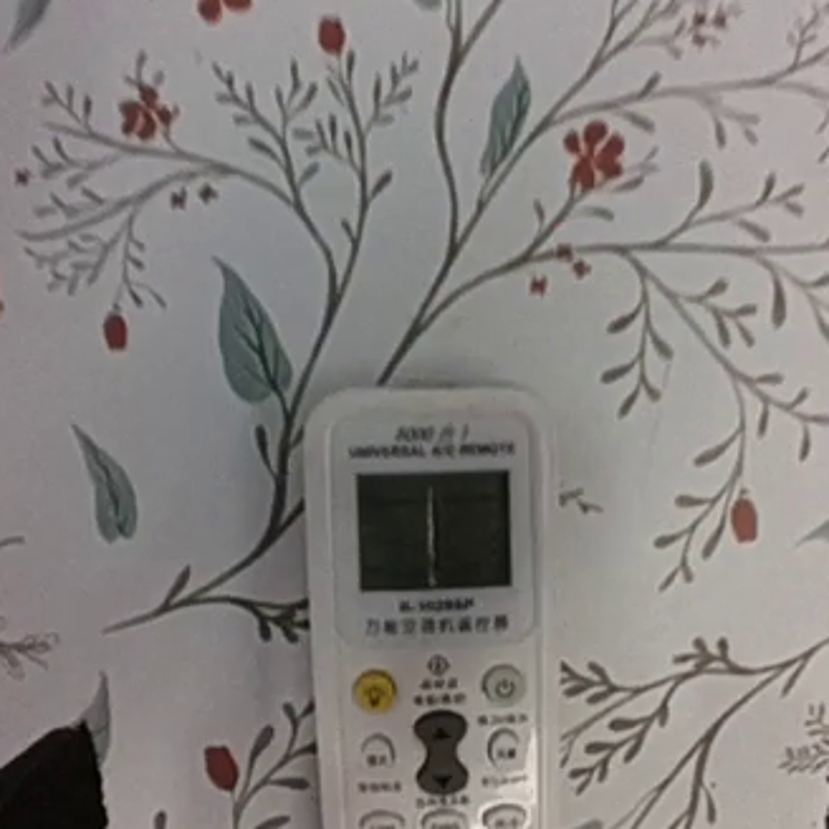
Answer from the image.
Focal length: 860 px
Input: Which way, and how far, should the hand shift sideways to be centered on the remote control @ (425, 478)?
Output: left: 0.8 centimetres
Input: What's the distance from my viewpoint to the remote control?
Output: 16.4 centimetres
